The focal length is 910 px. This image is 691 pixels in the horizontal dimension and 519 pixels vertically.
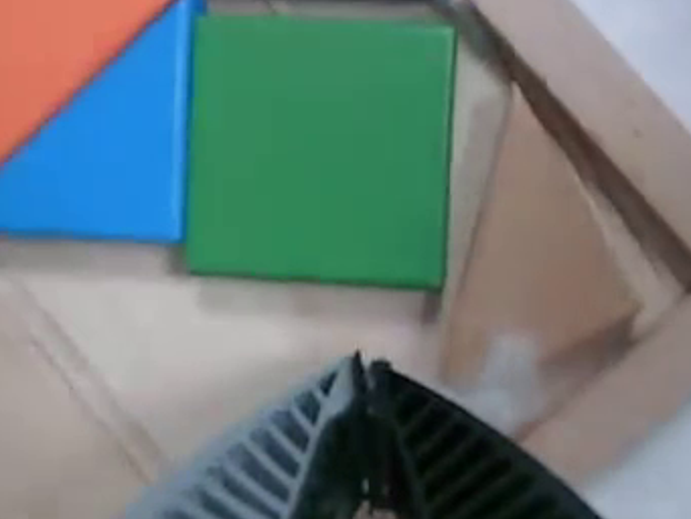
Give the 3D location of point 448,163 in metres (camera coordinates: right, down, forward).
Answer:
(0.013, -0.012, 0.117)

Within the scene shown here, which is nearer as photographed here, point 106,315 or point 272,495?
point 272,495

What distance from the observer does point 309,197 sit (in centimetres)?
12.0

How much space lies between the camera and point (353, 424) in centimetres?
11.9

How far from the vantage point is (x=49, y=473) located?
0.451 ft

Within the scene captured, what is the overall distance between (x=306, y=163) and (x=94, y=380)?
0.150 feet

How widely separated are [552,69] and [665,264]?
3.0cm

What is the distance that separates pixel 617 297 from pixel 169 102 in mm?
66

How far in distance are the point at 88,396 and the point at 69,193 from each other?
0.099 ft

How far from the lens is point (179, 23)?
0.397ft

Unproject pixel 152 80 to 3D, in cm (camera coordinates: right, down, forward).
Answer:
(-2.5, -2.4, 12.2)

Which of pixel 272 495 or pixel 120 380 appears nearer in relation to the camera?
pixel 272 495

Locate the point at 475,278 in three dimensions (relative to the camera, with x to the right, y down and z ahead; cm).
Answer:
(1.8, 0.3, 12.6)

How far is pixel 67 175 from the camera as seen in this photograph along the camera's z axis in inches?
4.92

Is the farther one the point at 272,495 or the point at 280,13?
the point at 280,13

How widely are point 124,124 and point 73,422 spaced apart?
44mm

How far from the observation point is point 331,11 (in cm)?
12.5

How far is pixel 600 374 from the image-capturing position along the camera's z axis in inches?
4.85

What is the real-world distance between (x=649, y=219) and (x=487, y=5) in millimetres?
36

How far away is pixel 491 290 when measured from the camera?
12.6 cm

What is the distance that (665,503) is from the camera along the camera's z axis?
0.412ft
